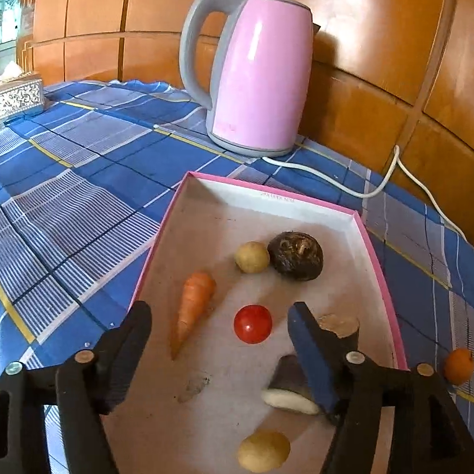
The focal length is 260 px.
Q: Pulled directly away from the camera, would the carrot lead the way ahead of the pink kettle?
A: no
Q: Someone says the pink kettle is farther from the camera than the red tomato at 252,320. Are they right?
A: yes
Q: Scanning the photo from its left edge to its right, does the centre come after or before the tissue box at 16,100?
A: after
